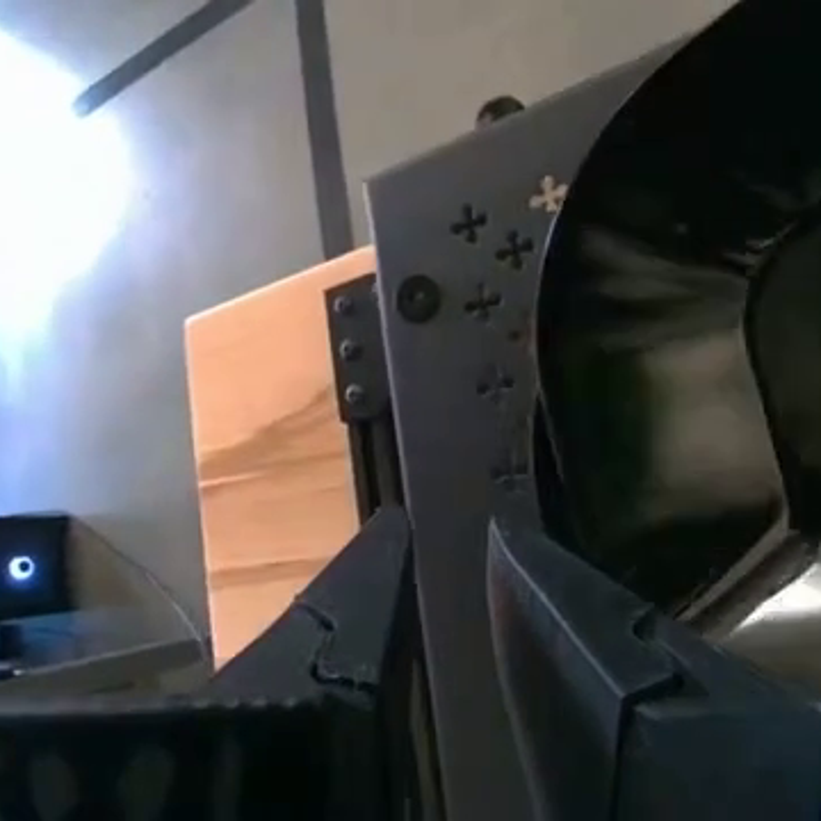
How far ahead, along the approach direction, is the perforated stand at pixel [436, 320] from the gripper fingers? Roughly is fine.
The forward distance from the fingertips along the gripper's pointing direction to the perforated stand at pixel [436, 320] is 5 cm.
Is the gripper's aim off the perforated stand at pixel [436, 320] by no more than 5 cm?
yes
